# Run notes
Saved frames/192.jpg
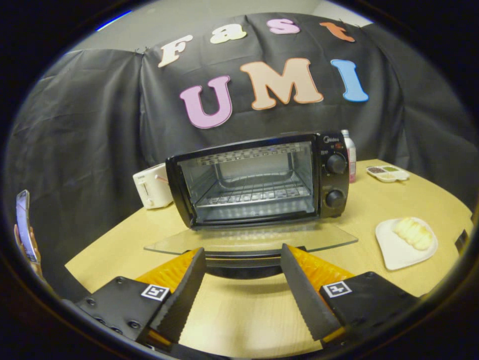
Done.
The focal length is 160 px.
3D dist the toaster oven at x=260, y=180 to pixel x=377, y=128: 76.2 cm
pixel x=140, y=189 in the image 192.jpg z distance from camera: 56.4 cm
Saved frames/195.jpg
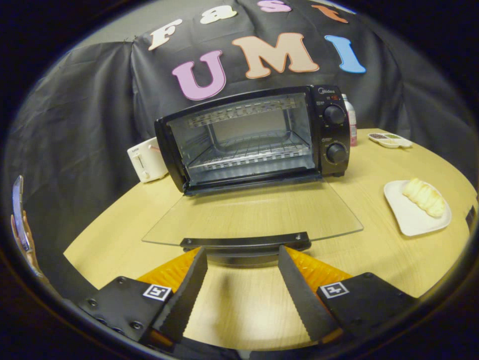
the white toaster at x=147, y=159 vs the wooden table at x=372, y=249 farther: the white toaster
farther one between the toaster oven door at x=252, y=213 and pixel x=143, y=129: pixel x=143, y=129
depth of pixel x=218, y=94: 72.0 cm
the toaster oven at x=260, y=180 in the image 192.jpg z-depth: 52.5 cm
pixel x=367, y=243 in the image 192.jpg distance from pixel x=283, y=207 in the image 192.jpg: 20.9 cm
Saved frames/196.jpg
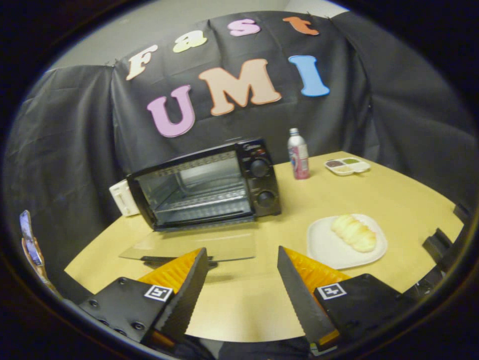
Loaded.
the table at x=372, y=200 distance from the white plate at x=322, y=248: 23.8 cm
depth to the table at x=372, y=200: 32.7 cm
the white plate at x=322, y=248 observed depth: 24.1 cm
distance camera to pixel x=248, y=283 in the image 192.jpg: 20.5 cm
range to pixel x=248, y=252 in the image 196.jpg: 28.9 cm
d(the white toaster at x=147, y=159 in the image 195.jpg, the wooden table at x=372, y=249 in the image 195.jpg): 66.5 cm
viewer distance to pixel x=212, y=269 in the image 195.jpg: 17.8 cm
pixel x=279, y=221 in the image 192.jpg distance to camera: 32.6 cm
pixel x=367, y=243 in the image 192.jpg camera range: 21.4 cm
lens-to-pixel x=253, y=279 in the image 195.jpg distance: 15.4 cm
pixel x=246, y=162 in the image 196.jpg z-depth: 32.5 cm
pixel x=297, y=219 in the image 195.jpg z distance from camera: 23.1 cm
